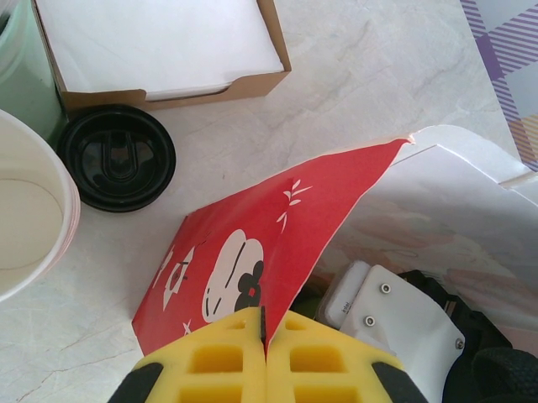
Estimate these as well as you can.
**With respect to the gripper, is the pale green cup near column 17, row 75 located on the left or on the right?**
Left.

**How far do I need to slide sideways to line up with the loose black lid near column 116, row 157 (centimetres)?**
13 cm left.

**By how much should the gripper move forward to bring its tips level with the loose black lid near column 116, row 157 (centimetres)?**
20 cm.

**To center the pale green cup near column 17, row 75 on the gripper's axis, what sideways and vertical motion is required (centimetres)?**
13 cm left, 6 cm up.

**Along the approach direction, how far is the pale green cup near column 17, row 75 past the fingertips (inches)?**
4 in.

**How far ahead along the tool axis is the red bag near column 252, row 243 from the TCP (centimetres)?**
3 cm.

